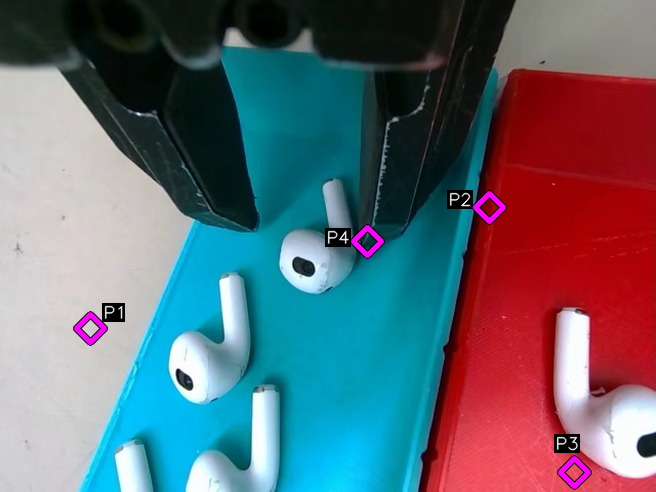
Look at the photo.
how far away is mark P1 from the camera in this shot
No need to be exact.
roughly 11 centimeters
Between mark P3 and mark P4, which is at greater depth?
mark P4
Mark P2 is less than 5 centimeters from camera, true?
no
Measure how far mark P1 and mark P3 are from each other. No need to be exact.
roughly 12 centimeters
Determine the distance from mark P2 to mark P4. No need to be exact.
roughly 3 centimeters
